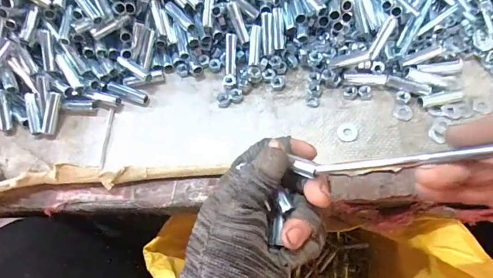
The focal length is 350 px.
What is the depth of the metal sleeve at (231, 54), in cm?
36.1
